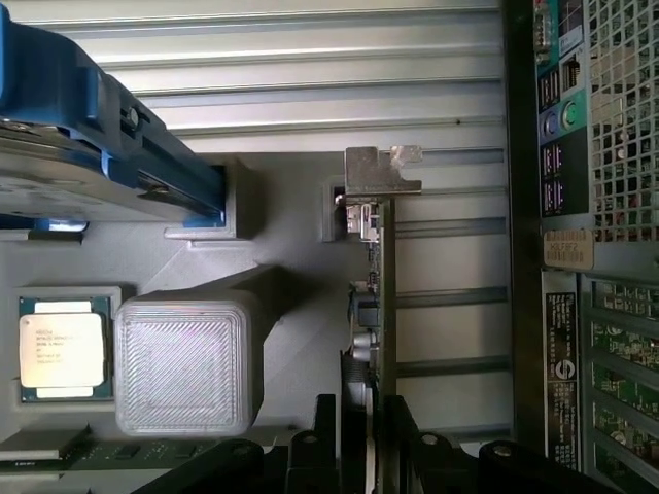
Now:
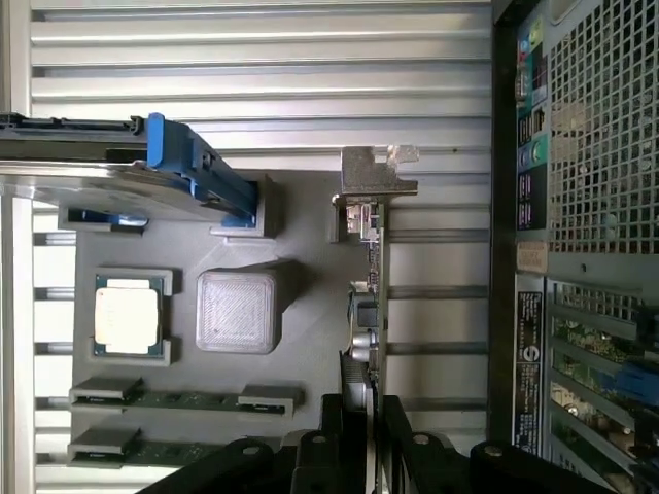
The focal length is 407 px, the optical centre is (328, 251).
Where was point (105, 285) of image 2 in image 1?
[32, 311]
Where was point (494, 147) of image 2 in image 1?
[508, 117]
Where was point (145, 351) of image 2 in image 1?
[89, 393]
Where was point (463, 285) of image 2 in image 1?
[479, 287]
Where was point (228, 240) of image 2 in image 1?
[192, 244]
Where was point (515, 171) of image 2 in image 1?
[536, 144]
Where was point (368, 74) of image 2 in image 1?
[353, 35]
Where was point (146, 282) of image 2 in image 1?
[87, 304]
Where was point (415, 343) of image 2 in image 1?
[424, 361]
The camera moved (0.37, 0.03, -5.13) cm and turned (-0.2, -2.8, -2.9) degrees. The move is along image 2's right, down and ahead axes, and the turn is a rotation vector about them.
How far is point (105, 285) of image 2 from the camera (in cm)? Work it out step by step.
Match in image 1: (32, 311)
Lens distortion: small
Without the rotation = (32, 311) rotated by (0.2, 2.8, 2.9) degrees = (59, 294)
Shift in x = 59 - 105 = -46 px
Pixels from centre = 59 - 328 = -269 px
Depth = (focal length * move right - pixels from centre * move ahead) / shift = (407 * 0.37 - (-269) * (-5.13)) / (-46) = (150.59 - 1379.97) / (-46) = -1229.38 / (-46) = 26.7 cm
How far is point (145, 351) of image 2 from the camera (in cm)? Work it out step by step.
Match in image 1: (89, 393)
Lens distortion: small
Without the rotation = (89, 393) rotated by (0.2, 2.8, 2.9) degrees = (109, 376)
Shift in x = 109 - 145 = -36 px
Pixels from centre = 109 - 328 = -219 px
Depth = (focal length * move right - pixels from centre * move ahead) / shift = (407 * 0.37 - (-219) * (-5.13)) / (-36) = (150.59 - 1123.47) / (-36) = -972.88 / (-36) = 27.0 cm
